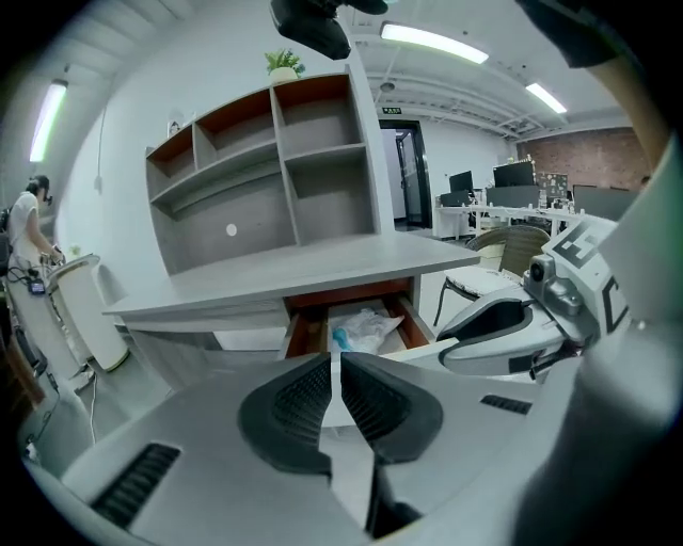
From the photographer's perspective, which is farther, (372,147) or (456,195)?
(456,195)

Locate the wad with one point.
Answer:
[363, 326]

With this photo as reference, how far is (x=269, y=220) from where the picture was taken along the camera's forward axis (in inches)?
23.17

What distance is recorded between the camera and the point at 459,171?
2729 millimetres

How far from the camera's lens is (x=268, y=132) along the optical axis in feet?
1.553

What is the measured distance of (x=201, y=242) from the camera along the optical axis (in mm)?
589

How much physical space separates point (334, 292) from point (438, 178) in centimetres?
386.0

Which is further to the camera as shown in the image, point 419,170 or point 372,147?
point 419,170

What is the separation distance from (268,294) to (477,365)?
235 mm

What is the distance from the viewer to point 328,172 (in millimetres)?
540

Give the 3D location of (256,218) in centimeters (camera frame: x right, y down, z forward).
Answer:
(-33.8, -21.7, 58.3)

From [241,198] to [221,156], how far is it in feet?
0.709

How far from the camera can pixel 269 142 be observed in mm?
389

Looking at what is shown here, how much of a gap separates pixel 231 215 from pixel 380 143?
666 mm

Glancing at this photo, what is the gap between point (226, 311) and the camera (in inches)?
9.32

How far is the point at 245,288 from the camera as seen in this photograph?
0.217 metres

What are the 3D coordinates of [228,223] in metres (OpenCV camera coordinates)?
(-0.469, -0.204, 0.578)

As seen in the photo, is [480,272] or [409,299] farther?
[480,272]
